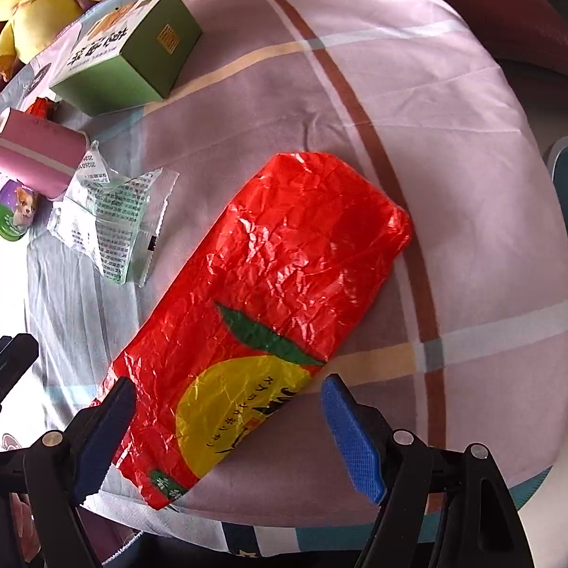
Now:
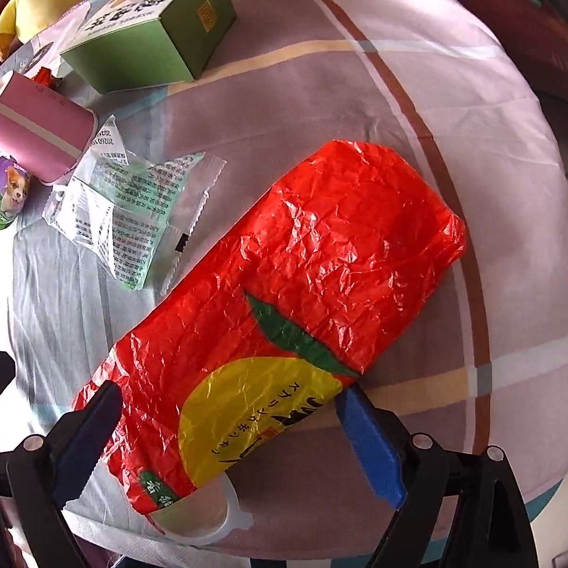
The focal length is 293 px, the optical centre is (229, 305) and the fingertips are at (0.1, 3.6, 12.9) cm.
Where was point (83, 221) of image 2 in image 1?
[76, 231]
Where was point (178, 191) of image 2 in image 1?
[144, 202]
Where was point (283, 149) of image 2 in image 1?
[232, 156]
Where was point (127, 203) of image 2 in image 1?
[105, 215]
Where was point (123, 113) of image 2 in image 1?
[109, 133]
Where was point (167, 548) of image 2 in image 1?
[153, 512]
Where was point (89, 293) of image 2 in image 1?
[87, 290]
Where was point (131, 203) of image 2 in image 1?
[108, 215]
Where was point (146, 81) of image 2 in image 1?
[126, 103]
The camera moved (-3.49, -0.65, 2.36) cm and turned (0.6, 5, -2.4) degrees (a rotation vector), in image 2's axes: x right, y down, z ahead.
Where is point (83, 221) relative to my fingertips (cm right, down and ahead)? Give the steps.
In image 1: (76, 231)
Lens distortion: too large to triangulate
Estimated depth ~ 13.1 cm
Right of the camera ~ -7.4 cm
Down from the camera ~ -4.3 cm
From the fingertips = (right, down, depth) - fingertips = (-7.4, -4.3, 13.1) - (0.1, 3.6, 12.9) = (-7.5, -7.9, 0.2) cm
Is that point where the fingertips would close? no
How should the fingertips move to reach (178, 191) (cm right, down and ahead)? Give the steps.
In image 1: (144, 202)
Lens distortion: small
Without the rotation = (144, 202) rotated by (-0.6, -5, 2.4) degrees = (120, 198)
Disparity in x = 120 - 178 = -58 px
Pixels from centre = 120 - 229 = -109 px
Depth = (focal length * move right - pixels from centre * move ahead) / disparity = (293 * (-3.49) - (-109) * 2.36) / (-58) = (-1022.57 - (-257.24)) / (-58) = -765.33 / (-58) = 13.2 cm
Right of the camera ~ -2.4 cm
Down from the camera ~ -5.5 cm
From the fingertips = (right, down, depth) - fingertips = (-2.4, -5.5, 13.2) - (0.1, 3.6, 12.9) = (-2.5, -9.1, 0.3) cm
Is that point where the fingertips would close? no
